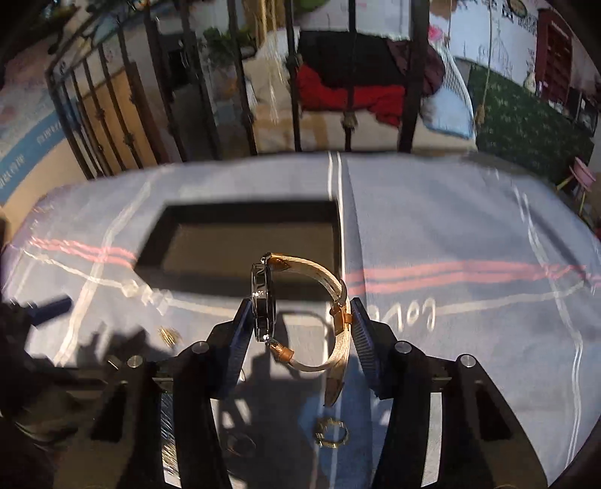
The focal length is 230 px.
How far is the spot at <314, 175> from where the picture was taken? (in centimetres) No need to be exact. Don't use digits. Thirty-one centimetres.
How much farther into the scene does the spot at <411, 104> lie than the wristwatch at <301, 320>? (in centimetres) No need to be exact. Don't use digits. Fifteen centimetres.
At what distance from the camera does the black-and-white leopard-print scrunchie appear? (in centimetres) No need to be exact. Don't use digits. Not in the image.
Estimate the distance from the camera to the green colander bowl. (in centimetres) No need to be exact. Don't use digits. Not visible.
